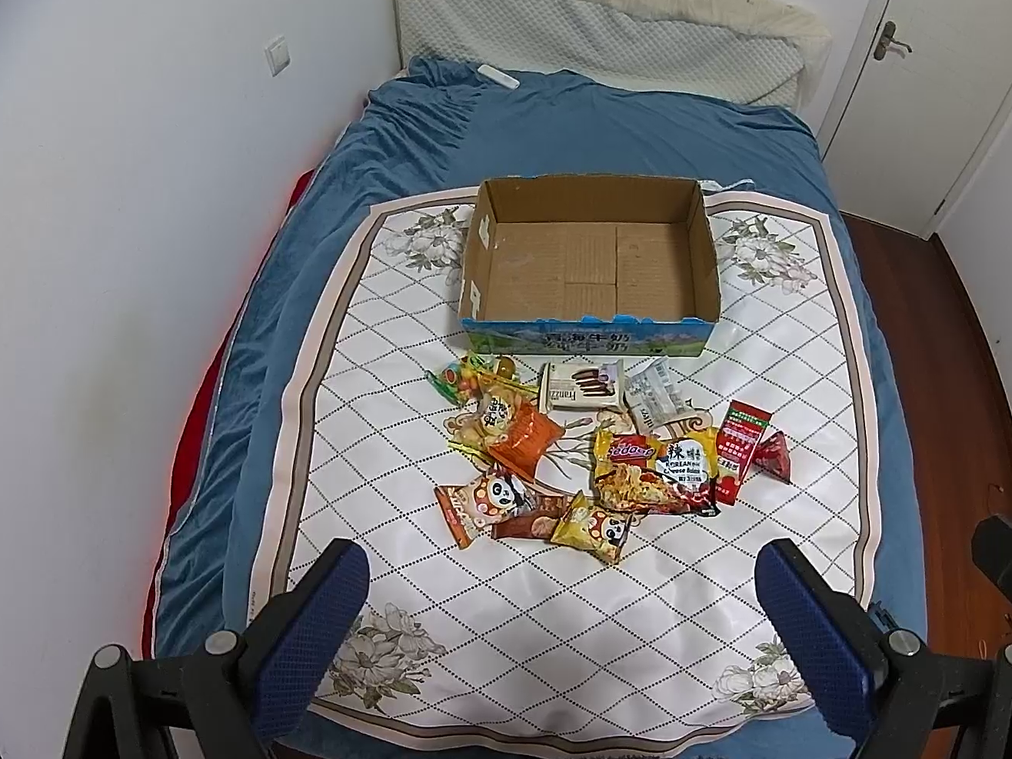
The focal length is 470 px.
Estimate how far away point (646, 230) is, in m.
0.734
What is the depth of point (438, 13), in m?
1.206
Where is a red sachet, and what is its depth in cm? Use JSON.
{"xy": [742, 451], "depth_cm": 59.7}
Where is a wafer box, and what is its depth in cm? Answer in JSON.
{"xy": [584, 385], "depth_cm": 65.7}
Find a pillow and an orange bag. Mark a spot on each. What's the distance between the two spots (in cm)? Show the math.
Pillow: at (604, 43), depth ≈ 130.1 cm
Orange bag: at (527, 435), depth ≈ 60.2 cm
Difference across the image ≈ 129.4 cm
Depth difference = 130.1 - 60.2 = 69.9 cm
Distance = √(difference across the image² + depth difference²) = √(129.4² + 69.9²) = 147.1 cm
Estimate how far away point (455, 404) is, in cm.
62.0
